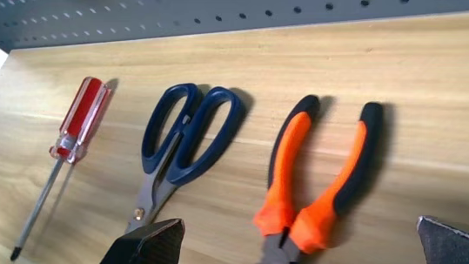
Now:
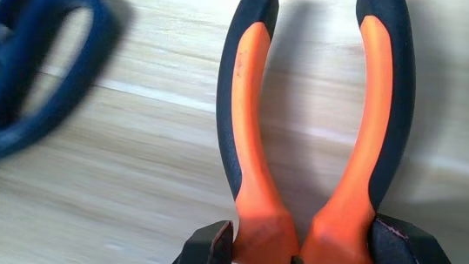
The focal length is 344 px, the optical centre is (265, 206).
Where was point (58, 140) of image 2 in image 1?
[211, 173]
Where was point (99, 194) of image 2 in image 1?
[232, 200]
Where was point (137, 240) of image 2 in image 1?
[252, 223]
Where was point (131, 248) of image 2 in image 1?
[249, 228]
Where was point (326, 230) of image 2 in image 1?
moved
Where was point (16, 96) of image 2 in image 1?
[190, 151]
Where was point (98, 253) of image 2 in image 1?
[230, 232]
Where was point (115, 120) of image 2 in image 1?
[242, 159]
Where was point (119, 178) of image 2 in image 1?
[243, 190]
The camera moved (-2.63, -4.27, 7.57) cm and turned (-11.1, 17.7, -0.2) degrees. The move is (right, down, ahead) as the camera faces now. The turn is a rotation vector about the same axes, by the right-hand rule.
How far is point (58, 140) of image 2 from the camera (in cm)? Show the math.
In image 1: (211, 173)
Lens distortion: small
Corrected for the turn = (211, 173) rotated by (11.1, -17.7, 0.2) degrees = (88, 95)
Shift in y = 95 - 140 = -45 px
Pixels from centre = 95 - 206 = -111 px
Depth = (focal length * move down - pixels from centre * move ahead) / shift = (344 * (-4.27) - (-111) * 7.57) / (-45) = (-1468.88 - (-840.27)) / (-45) = -628.61 / (-45) = 14.0 cm
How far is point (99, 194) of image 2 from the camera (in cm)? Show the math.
In image 1: (232, 200)
Lens distortion: small
Corrected for the turn = (232, 200) rotated by (11.1, -17.7, 0.2) degrees = (115, 128)
Shift in y = 128 - 194 = -66 px
Pixels from centre = 128 - 206 = -78 px
Depth = (focal length * move down - pixels from centre * move ahead) / shift = (344 * (-4.27) - (-78) * 7.57) / (-66) = (-1468.88 - (-590.46)) / (-66) = -878.42 / (-66) = 13.3 cm
